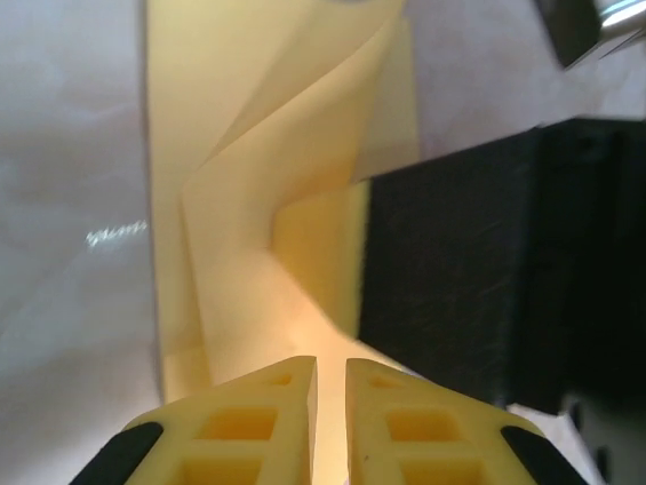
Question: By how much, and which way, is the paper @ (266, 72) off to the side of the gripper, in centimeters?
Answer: Left by 1.9 cm.

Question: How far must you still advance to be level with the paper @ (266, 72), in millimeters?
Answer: 64 mm.

